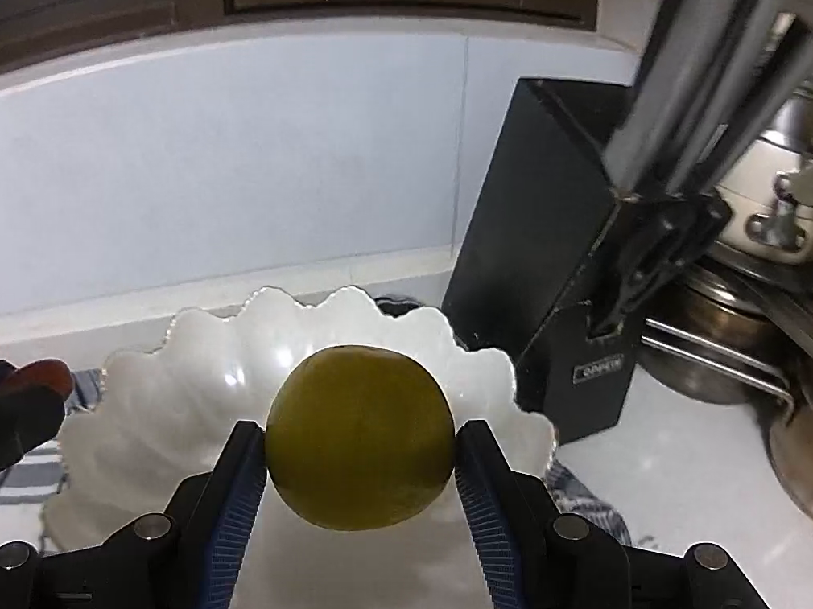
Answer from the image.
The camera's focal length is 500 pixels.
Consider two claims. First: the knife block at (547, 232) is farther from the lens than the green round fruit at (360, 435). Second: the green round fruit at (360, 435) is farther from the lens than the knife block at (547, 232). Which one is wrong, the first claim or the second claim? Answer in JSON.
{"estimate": "the second claim"}
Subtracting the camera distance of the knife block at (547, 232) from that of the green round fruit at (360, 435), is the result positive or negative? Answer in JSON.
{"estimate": "negative"}
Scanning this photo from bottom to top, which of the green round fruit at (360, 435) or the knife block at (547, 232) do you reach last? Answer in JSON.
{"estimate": "the knife block"}
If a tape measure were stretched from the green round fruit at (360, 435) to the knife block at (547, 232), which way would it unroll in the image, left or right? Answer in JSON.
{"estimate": "right"}
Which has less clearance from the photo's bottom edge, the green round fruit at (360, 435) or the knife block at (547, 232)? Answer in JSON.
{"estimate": "the green round fruit"}
